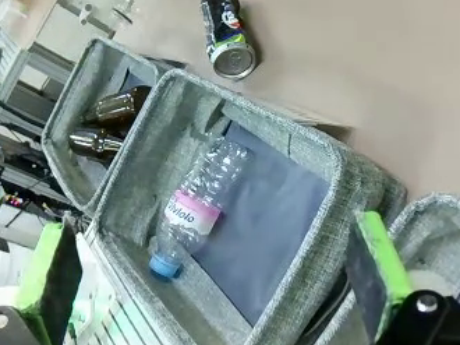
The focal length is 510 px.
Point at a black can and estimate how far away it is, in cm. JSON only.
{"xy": [229, 34], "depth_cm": 63.4}
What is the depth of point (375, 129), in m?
0.461
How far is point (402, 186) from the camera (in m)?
0.412
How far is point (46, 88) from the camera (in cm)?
234.3
